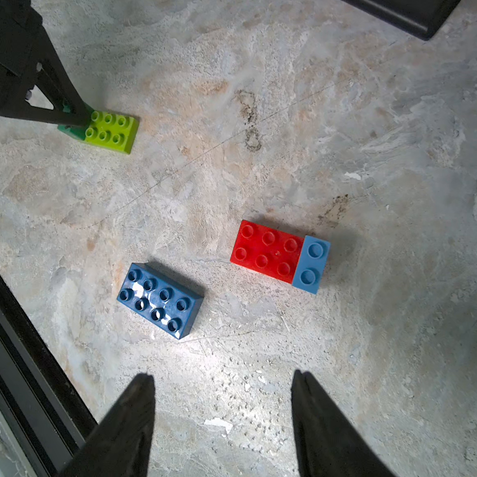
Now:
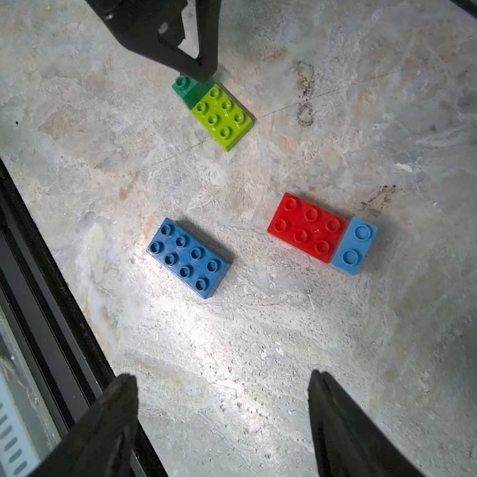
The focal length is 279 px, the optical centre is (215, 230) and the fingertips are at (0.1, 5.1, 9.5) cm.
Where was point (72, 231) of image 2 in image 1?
[45, 289]
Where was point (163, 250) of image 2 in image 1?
[132, 296]
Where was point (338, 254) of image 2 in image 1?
[296, 275]
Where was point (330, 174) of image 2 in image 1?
[284, 194]
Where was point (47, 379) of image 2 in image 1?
[36, 447]
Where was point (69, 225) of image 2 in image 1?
[42, 284]
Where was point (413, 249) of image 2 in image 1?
[374, 254]
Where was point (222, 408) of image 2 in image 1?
[214, 450]
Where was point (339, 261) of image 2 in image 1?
[298, 282]
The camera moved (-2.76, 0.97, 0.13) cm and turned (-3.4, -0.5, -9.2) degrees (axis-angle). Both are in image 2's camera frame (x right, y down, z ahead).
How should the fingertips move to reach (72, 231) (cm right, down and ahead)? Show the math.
In image 1: (45, 289)
Lens distortion: small
Without the rotation = (45, 289) rotated by (3.4, 0.5, 9.2) degrees = (44, 244)
Disparity in x = 44 - 72 = -28 px
Pixels from centre = 44 - 215 = -171 px
Depth = (focal length * move right - pixels from centre * move ahead) / disparity = (279 * (-2.76) - (-171) * 0.13) / (-28) = (-770.04 - (-22.23)) / (-28) = -747.81 / (-28) = 26.7 cm
Right of the camera = (x - centre x) * depth / focal length = (72 - 215) * 26.7 / 279 = -13.7 cm
Down from the camera = (y - centre y) * depth / focal length = (231 - 230) * 26.7 / 279 = 0.1 cm
From the fingertips = (right, down, depth) - fingertips = (-13.7, 0.1, 26.7) - (0.1, 5.1, 9.5) = (-13.8, -5.0, 17.2) cm
Would closing now pinch that exact spot? no
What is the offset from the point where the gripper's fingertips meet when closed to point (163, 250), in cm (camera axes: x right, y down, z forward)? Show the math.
In image 1: (132, 296)
Lens distortion: small
Without the rotation = (132, 296) rotated by (3.4, 0.5, 9.2) degrees = (127, 265)
Disparity in x = 127 - 163 = -36 px
Pixels from centre = 127 - 215 = -88 px
Depth = (focal length * move right - pixels from centre * move ahead) / disparity = (279 * (-2.76) - (-88) * 0.13) / (-36) = (-770.04 - (-11.44)) / (-36) = -758.6 / (-36) = 21.1 cm
Right of the camera = (x - centre x) * depth / focal length = (163 - 215) * 21.1 / 279 = -3.9 cm
Down from the camera = (y - centre y) * depth / focal length = (250 - 230) * 21.1 / 279 = 1.5 cm
From the fingertips = (right, down, depth) - fingertips = (-3.9, 1.5, 21.1) - (0.1, 5.1, 9.5) = (-4.0, -3.6, 11.6) cm
Would closing now pinch that exact spot? no
